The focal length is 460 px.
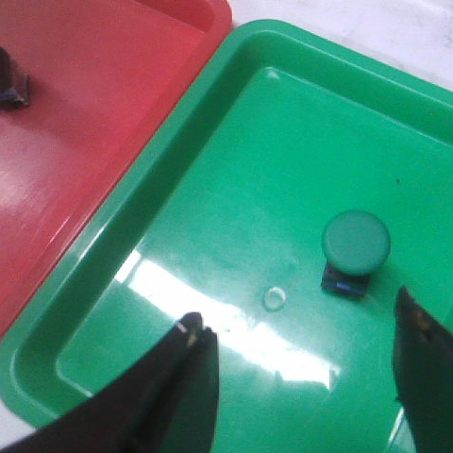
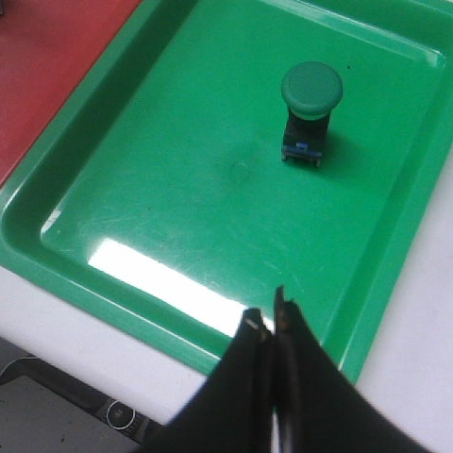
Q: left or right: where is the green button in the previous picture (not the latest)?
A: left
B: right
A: B
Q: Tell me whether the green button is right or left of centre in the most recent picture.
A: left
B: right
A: B
